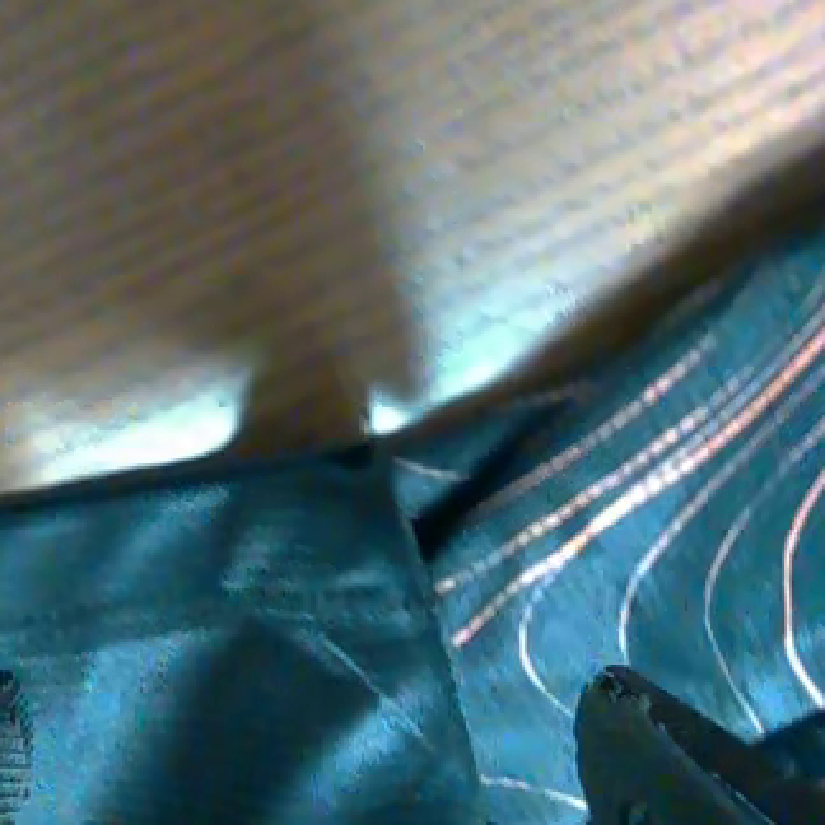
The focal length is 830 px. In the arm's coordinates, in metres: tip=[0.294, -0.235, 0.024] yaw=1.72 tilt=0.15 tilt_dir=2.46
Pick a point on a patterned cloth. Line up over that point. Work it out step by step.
Patterned cloth: pixel (790, 520)
Where the gripper would land: (281, 594)
Offset right in the image ≈ 0.072 m
Offset up in the image ≈ 0.011 m
Image right, in the arm's axes = (cos(yaw), sin(yaw)) = (cos(1.72), sin(1.72)) = (-0.149, 0.989)
Image up, in the arm's axes = (-sin(yaw), cos(yaw)) = (-0.989, -0.149)
Move = offset right × image right + offset up × image up = 0.072 × (-0.149, 0.989) + 0.011 × (-0.989, -0.149) = (-0.022, 0.070) m
Target = tip + move = (0.294, -0.235) + (-0.022, 0.070) = (0.272, -0.165) m
Length of the move = √((-0.022)² + 0.070²) = 0.073 m
Lined up to begin with (within 0.02 m)? 0.073 ≥ 0.02, so no
